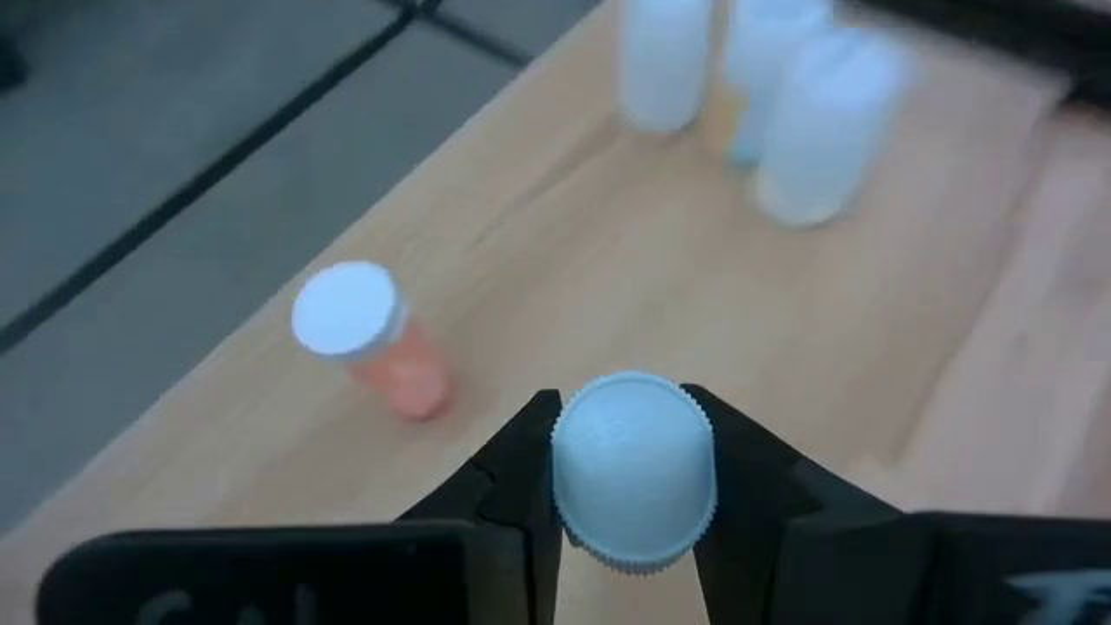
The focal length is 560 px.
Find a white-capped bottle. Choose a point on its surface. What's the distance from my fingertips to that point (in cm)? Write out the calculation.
Where the fingertips would meet: pixel (613, 417), depth ≈ 11.0 cm
White-capped bottle: pixel (665, 25), depth ≈ 19.7 cm
Forward = object depth − fingertip depth = 19.7 − 11.0 = 8.7 cm
Right of the fingertips ≈ 2.7 cm
Down from the fingertips ≈ -12.3 cm
Distance = √(forward² + right² + down²) = √(8.7² + 2.7² + (-12.3)²) = 15.3 cm
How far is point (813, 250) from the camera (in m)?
0.206
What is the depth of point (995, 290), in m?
0.349
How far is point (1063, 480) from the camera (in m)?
0.296
